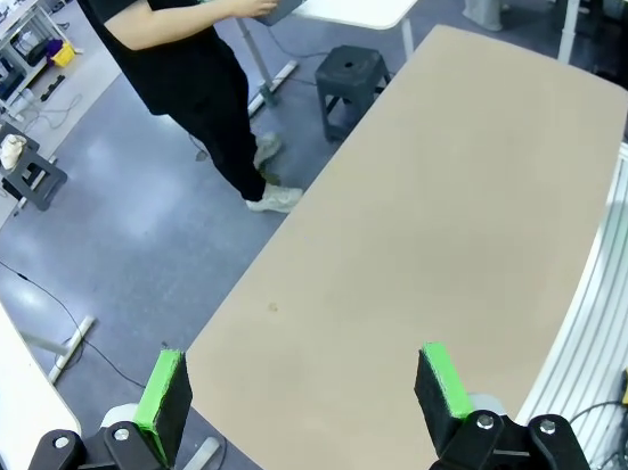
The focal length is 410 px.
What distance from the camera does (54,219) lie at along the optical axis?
255.0 centimetres

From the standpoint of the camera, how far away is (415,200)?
0.839 meters

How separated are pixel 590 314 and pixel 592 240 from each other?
184 mm

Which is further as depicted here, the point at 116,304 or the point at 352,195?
the point at 116,304

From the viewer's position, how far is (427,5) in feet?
8.279

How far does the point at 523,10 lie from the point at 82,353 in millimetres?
3519

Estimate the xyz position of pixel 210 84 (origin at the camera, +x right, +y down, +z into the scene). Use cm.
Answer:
(-33.1, -48.6, 124.7)

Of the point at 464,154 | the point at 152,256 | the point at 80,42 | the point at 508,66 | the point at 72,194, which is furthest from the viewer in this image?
the point at 80,42

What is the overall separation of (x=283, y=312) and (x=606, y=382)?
2.323ft

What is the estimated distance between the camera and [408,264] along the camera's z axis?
30.67 inches

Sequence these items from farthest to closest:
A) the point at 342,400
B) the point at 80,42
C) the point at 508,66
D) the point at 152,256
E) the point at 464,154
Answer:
the point at 80,42
the point at 152,256
the point at 508,66
the point at 464,154
the point at 342,400

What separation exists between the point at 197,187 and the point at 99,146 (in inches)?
45.11

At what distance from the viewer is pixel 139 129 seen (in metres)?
2.695

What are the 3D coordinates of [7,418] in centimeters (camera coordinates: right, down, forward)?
(-85.3, 50.9, 84.4)

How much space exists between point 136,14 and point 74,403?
193.0 centimetres

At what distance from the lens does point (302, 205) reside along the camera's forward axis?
905 mm

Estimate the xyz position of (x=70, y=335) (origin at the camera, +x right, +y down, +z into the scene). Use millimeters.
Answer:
(-1391, 569, 2033)

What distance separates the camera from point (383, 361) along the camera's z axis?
705 mm

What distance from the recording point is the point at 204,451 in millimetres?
1517

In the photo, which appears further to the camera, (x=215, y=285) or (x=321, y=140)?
(x=321, y=140)

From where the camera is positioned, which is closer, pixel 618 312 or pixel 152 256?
pixel 618 312

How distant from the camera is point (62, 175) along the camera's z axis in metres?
2.662

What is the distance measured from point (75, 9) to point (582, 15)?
6372 millimetres
